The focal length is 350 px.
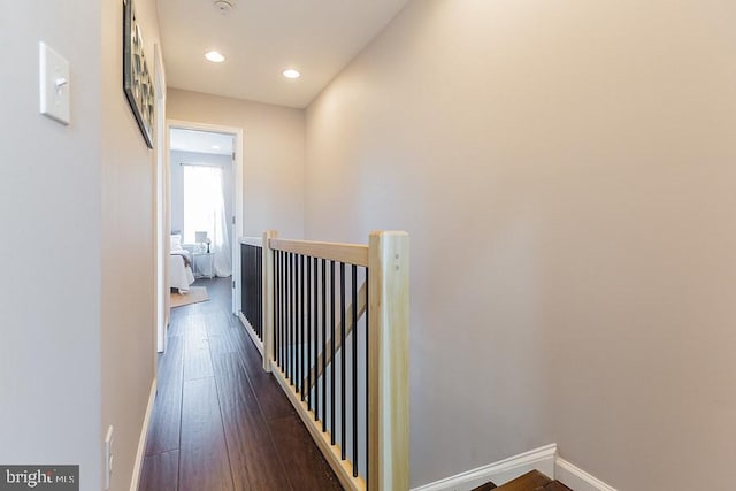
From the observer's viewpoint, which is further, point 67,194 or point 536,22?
point 536,22

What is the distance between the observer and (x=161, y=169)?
10.0ft

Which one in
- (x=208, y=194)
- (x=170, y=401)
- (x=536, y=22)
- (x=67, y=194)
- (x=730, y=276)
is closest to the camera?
(x=67, y=194)

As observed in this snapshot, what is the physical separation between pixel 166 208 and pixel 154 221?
3.70ft

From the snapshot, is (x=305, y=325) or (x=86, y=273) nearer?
(x=86, y=273)

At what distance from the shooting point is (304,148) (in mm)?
4277

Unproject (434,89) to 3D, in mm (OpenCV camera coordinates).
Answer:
(395, -934, 2104)

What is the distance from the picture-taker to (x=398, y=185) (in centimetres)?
248

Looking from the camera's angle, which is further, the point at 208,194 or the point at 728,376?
the point at 208,194

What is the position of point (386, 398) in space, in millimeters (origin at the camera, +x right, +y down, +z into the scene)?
(56, 450, 1036)

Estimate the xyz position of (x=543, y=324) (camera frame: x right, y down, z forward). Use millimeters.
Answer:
(733, 332, 1472)

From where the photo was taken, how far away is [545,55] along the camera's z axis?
57.6 inches

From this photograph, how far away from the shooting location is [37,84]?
2.07ft

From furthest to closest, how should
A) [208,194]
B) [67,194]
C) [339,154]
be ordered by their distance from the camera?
[208,194], [339,154], [67,194]

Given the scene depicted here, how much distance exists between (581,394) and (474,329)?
0.57 m

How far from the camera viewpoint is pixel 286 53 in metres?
2.95

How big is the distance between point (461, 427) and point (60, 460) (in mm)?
1739

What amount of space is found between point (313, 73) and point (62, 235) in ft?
10.1

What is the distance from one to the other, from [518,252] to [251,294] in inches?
92.5

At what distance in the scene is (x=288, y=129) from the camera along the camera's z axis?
13.8ft

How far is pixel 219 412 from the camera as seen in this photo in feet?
6.05

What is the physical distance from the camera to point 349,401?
120 inches

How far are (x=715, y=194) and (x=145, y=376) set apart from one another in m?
2.31
